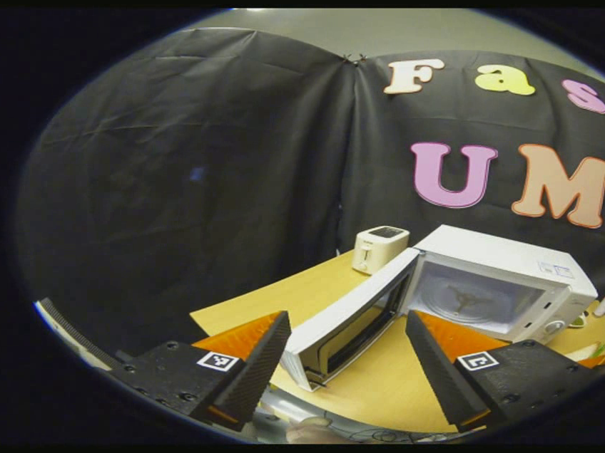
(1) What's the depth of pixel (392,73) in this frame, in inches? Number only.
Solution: 27
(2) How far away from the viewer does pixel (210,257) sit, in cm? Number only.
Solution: 68
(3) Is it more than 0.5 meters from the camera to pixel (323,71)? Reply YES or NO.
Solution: YES.
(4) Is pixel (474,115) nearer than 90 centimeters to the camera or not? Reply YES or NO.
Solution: YES.
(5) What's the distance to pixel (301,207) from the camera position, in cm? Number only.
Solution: 87
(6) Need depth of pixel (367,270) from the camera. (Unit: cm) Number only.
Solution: 70
